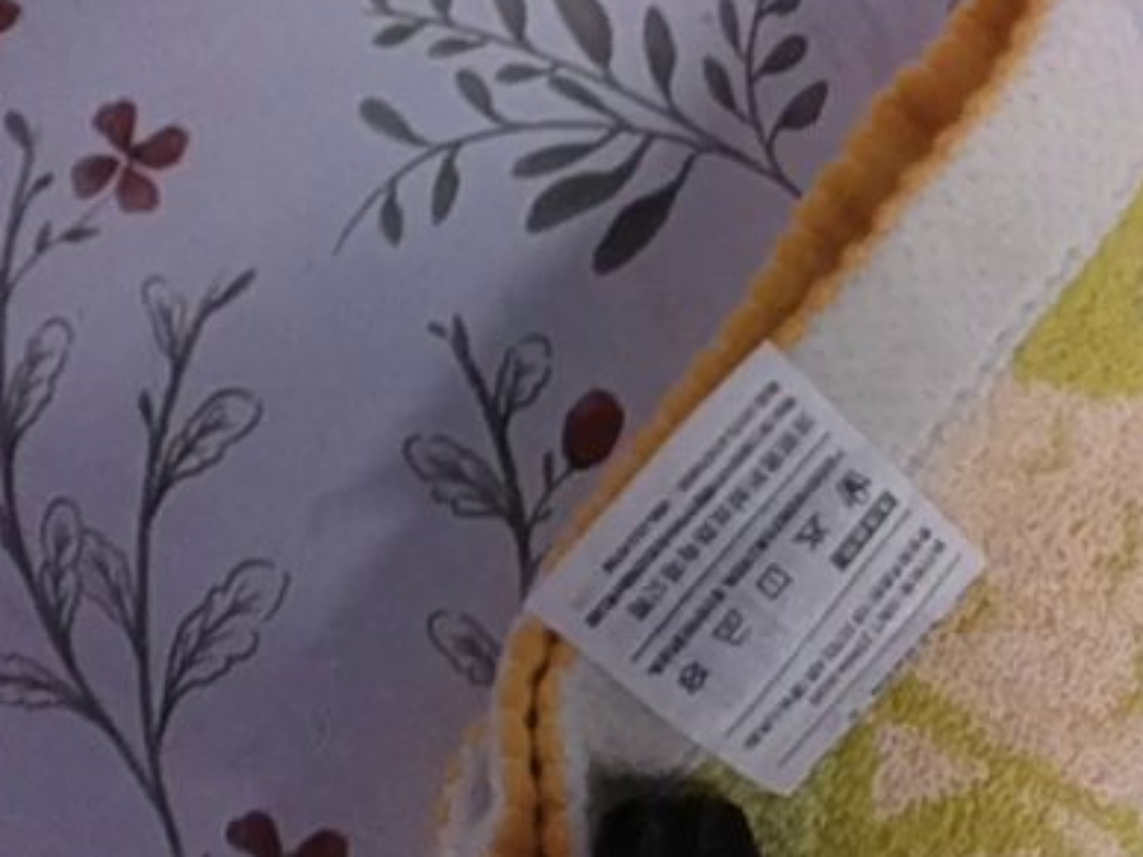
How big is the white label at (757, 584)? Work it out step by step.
Actual span ~ 3.1 cm
Edge pixels: (651, 705), (877, 449)
Apparent span = sqrt((877 - 651)**2 + (705 - 449)**2) = 341 px
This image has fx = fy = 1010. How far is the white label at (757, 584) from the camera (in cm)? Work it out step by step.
Depth = focal length * actual span / apparent span = 1010 * 3.1 / 341 = 9.2 cm
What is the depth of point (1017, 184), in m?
0.09
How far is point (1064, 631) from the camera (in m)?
0.10
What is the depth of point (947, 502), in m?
0.09
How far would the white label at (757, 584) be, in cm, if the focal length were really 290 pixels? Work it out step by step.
Depth = focal length * actual span / apparent span = 290 * 3.1 / 341 = 2.6 cm
